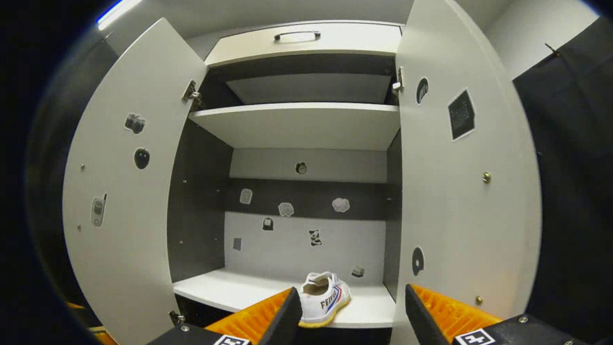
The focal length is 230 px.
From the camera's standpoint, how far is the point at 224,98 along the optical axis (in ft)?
1.92

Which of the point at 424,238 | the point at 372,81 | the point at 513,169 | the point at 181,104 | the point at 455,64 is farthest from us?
the point at 372,81

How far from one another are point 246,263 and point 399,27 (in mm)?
889

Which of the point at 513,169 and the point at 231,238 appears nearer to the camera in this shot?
the point at 513,169

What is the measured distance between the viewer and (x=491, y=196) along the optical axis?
0.10 meters

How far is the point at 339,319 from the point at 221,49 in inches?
30.23

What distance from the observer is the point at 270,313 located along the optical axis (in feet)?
0.36

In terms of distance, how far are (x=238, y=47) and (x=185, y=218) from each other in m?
0.50

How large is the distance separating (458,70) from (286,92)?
0.55 m

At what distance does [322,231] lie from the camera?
1.992 ft

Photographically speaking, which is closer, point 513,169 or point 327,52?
point 513,169

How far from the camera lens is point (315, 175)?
0.65 meters

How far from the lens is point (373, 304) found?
0.38m

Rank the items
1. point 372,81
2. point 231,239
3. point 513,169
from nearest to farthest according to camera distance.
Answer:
1. point 513,169
2. point 372,81
3. point 231,239

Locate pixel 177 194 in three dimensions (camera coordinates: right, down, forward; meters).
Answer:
(-0.308, 0.051, 0.452)

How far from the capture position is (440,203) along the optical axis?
0.588 ft

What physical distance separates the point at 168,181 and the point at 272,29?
0.50 m

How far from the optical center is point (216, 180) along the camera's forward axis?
2.029 ft

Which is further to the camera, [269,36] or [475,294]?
[269,36]

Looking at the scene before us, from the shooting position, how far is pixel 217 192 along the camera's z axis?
62.6 centimetres

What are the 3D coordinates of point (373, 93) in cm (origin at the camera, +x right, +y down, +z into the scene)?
(18.5, -26.4, 58.2)

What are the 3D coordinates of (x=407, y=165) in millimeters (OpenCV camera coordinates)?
(149, -14, 299)

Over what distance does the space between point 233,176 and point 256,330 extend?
64.4cm
